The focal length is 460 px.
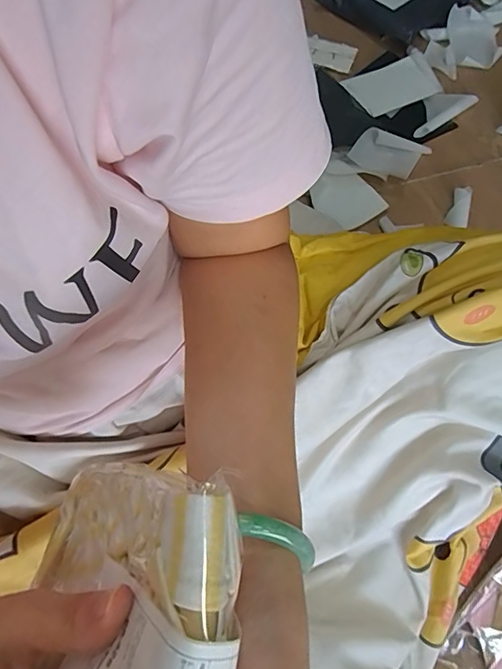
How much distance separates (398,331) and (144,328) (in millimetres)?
200

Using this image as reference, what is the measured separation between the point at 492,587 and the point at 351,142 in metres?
0.633

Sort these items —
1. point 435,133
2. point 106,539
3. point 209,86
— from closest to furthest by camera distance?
1. point 209,86
2. point 106,539
3. point 435,133

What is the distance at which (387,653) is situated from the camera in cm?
44.2

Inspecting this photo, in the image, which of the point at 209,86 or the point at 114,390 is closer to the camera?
the point at 209,86

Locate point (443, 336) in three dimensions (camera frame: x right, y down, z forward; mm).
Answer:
(155, 0, 362)

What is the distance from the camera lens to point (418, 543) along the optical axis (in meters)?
0.441

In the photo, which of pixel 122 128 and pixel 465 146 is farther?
pixel 465 146

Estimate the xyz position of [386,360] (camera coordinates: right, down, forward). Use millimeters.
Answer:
(112, 20, 375)

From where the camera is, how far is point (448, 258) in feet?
1.284

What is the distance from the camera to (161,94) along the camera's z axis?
5.56 inches

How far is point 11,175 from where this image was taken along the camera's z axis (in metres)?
0.166

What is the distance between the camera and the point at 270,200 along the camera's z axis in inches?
9.28

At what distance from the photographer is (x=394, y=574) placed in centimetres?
46.4

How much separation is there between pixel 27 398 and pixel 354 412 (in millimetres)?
254

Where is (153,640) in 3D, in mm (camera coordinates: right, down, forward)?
(-32, 102, 171)

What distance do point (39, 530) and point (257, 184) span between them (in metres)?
0.306

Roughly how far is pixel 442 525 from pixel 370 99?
0.678 metres

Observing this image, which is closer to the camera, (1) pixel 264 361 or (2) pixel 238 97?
(2) pixel 238 97

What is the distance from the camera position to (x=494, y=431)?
0.385 meters

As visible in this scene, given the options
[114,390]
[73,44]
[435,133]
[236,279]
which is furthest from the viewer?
[435,133]

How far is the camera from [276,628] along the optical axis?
19.3 centimetres

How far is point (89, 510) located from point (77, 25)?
0.793 feet
